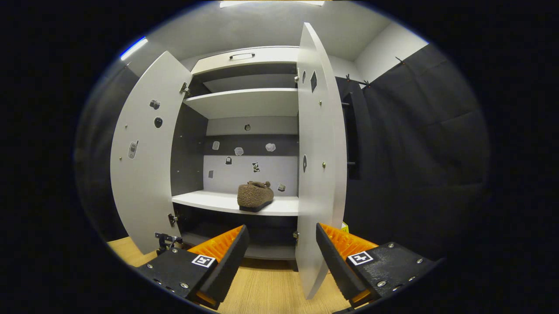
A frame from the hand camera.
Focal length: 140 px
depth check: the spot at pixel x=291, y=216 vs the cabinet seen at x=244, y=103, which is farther the spot at pixel x=291, y=216
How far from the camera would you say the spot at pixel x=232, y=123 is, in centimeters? 67.9 centimeters
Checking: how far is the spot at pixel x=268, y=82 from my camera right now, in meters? 0.571 meters
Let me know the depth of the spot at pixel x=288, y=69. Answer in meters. 0.469 meters
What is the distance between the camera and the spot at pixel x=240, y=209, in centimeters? 37.6 centimeters
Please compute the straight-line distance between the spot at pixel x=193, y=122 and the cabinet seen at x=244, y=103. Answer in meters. 0.269 meters
